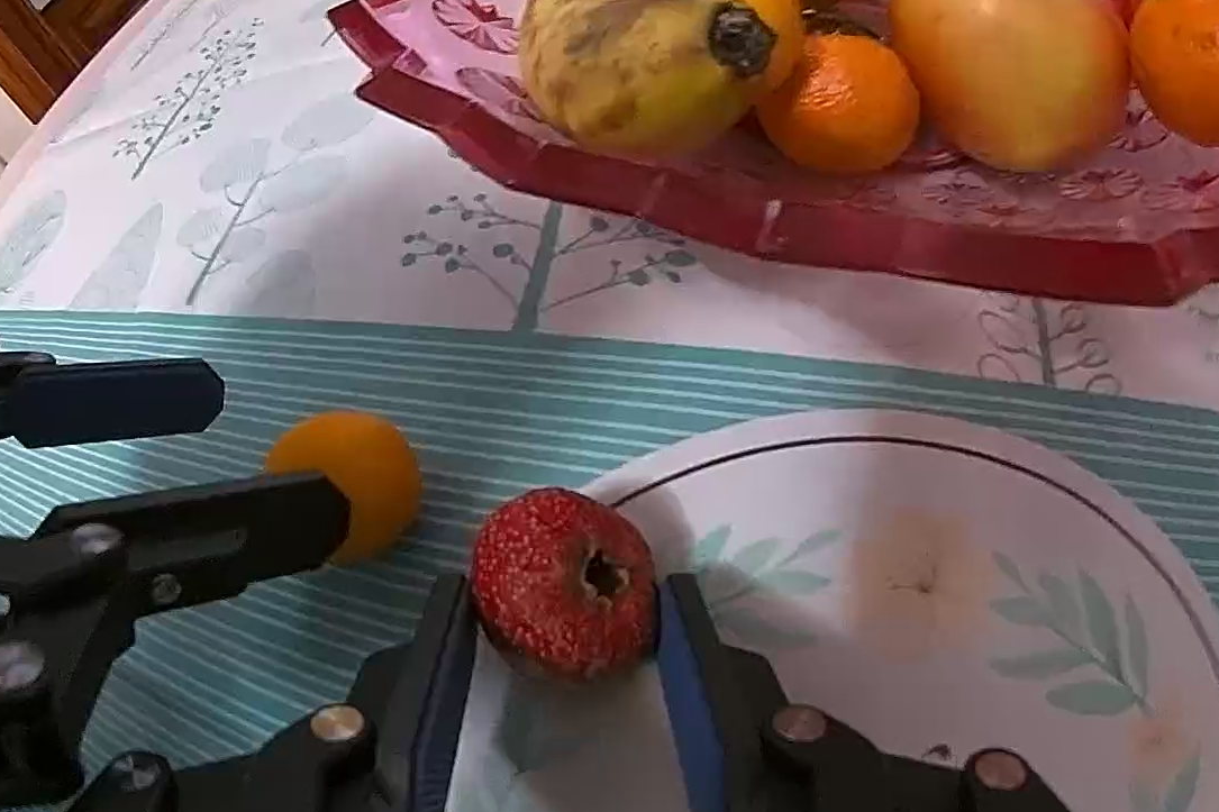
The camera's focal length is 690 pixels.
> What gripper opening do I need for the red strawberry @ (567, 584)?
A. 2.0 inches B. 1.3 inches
B.
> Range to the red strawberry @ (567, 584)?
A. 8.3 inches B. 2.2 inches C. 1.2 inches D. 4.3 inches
D.
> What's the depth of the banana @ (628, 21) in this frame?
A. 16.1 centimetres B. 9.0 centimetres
B.
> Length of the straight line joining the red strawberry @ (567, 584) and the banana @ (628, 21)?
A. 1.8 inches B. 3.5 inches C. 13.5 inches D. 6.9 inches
B.
